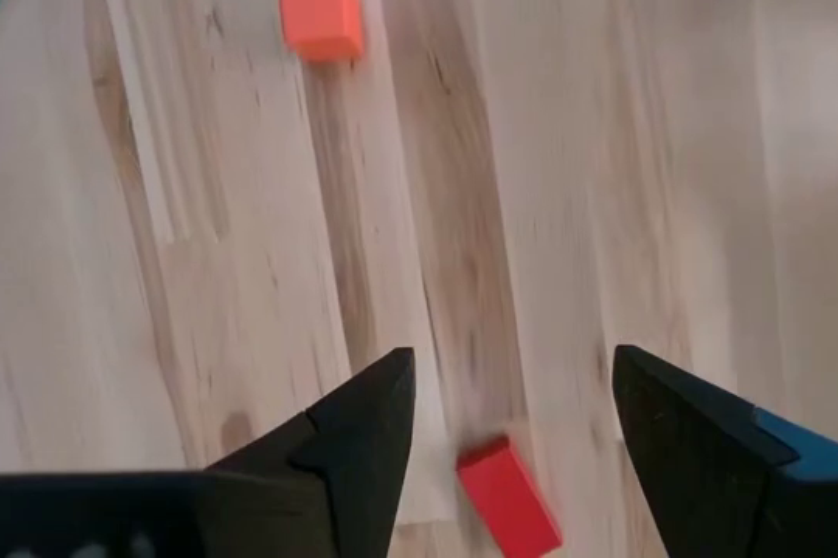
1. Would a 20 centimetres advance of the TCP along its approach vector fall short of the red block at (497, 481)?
No
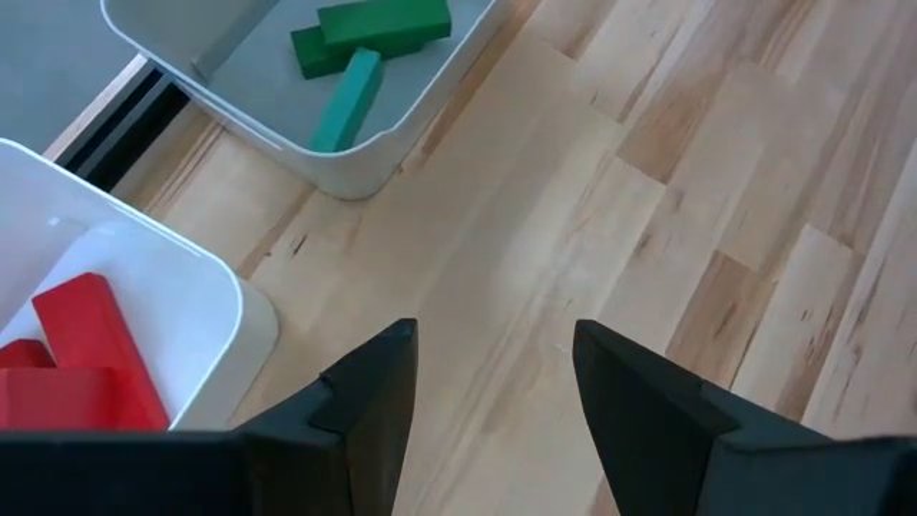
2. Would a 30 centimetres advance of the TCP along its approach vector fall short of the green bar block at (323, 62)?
No
